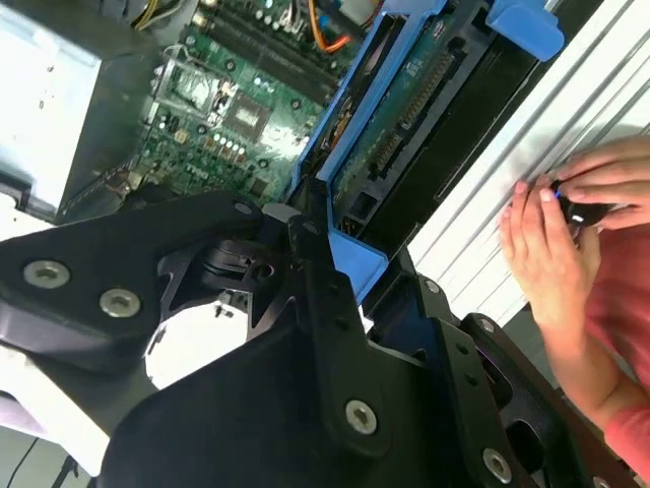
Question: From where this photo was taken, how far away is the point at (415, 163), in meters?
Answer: 0.118

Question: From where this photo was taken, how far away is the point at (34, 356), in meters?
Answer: 0.063

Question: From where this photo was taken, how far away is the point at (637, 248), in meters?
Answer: 0.583

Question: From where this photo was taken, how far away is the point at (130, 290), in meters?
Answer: 0.070

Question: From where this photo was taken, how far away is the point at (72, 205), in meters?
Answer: 0.349

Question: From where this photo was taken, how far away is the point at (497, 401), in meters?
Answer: 0.106

